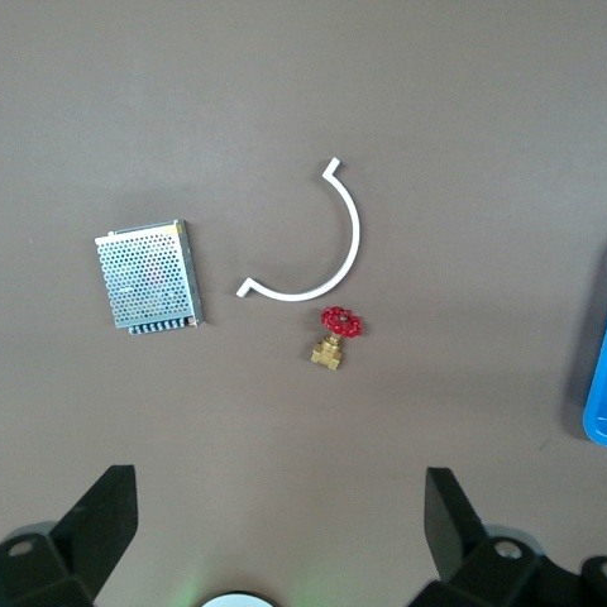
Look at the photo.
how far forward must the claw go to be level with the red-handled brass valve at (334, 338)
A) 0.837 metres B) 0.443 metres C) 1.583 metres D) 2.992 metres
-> B
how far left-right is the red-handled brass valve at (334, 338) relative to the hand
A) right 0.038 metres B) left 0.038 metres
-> A
